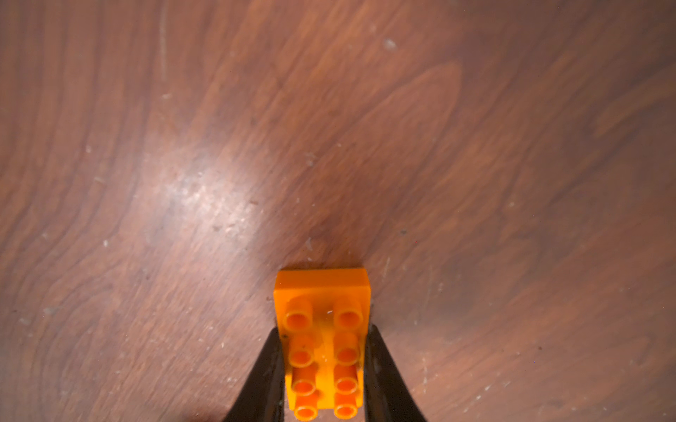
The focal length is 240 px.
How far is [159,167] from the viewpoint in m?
0.068

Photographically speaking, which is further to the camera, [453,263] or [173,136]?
[453,263]

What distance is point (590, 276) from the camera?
3.60 inches

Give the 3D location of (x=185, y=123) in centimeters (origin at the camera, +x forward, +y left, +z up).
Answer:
(6.4, 3.8, 2.1)

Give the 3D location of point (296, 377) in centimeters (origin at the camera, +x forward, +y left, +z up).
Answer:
(8.5, 1.1, -5.7)

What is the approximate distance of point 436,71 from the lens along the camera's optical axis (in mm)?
61

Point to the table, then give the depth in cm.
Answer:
[476,183], 7.4 cm

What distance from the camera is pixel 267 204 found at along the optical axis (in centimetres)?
7.4

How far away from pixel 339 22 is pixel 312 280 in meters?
0.068

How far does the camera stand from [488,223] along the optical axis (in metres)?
0.080

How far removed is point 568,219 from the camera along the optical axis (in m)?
0.081

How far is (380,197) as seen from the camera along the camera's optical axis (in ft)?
0.244

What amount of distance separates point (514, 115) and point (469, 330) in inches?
3.18

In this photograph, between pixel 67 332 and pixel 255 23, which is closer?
pixel 255 23

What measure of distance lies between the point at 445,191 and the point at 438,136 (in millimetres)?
17

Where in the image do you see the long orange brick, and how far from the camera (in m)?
(324,293), 0.078 m

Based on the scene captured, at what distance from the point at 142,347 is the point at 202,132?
91 millimetres

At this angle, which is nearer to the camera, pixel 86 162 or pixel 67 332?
pixel 86 162

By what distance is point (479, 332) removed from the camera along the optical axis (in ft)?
0.333
